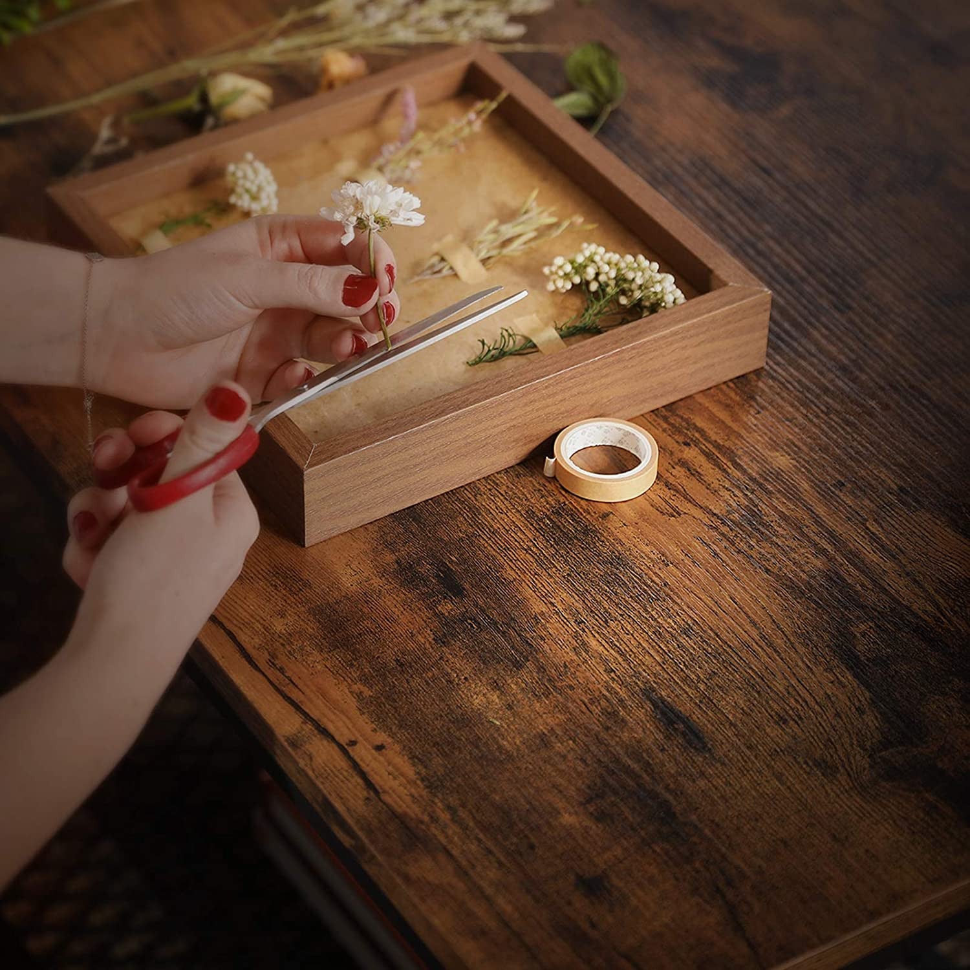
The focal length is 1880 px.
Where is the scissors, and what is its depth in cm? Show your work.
Position in the image: (315, 388)
Endpoints: (100, 487), (528, 292)
Size in the image = sqrt((528 - 100)**2 + (487 - 292)**2) = 470 px
Physical size ~ 19.7 cm
Depth = focal length * physical size / size in the image = 1880 * 19.7 / 470 = 78.8 cm
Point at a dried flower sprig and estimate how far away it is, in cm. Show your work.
Position in the image: (601, 295)
Endpoints: (467, 361), (669, 273)
Size in the image = sqrt((669 - 467)**2 + (361 - 273)**2) = 220 px
Physical size ~ 10.8 cm
Depth = focal length * physical size / size in the image = 1880 * 10.8 / 220 = 92.3 cm
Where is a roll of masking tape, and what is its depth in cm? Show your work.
Position in the image: (595, 478)
Endpoints: (546, 459), (656, 461)
Size in the image = sqrt((656 - 546)**2 + (461 - 459)**2) = 110 px
Physical size ~ 5.2 cm
Depth = focal length * physical size / size in the image = 1880 * 5.2 / 110 = 88.9 cm
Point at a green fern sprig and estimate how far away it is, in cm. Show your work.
Position in the image: (502, 347)
Endpoints: (465, 361), (529, 339)
Size in the image = sqrt((529 - 465)**2 + (361 - 339)**2) = 68 px
Physical size ~ 3.3 cm
Depth = focal length * physical size / size in the image = 1880 * 3.3 / 68 = 91.2 cm
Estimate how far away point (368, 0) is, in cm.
118.7
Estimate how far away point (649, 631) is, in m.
0.833
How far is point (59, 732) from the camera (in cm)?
73.5
